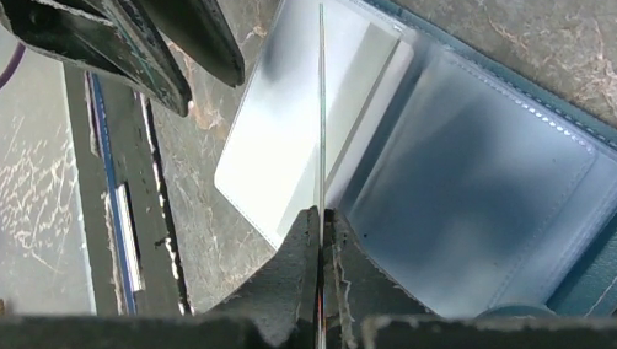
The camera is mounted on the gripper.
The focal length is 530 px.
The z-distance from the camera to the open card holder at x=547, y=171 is 5 in.
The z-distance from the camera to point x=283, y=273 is 4 in.
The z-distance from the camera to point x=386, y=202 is 6 in.
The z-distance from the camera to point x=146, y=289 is 12 in.
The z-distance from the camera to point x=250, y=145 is 8 in.
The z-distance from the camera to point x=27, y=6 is 8 in.
